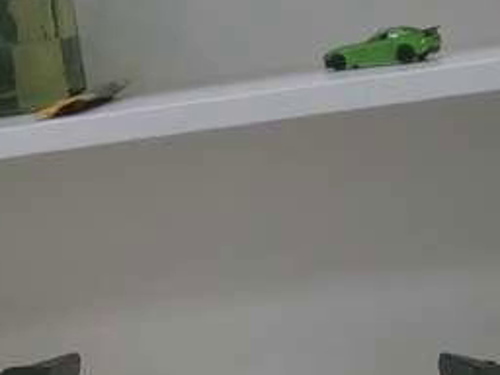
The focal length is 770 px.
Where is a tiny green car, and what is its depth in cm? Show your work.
Position in the image: (399, 45)
Edge pixels: (330, 53), (440, 41)
Span in pixels = sqrt((440 - 330)**2 + (53 - 41)**2) = 111 px
Actual span ~ 7.6 cm
Distance = focal length * actual span / span in pixels = 770 * 7.6 / 111 = 52.7 cm
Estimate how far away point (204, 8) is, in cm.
68.4
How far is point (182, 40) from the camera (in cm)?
69.0
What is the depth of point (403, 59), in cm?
52.0
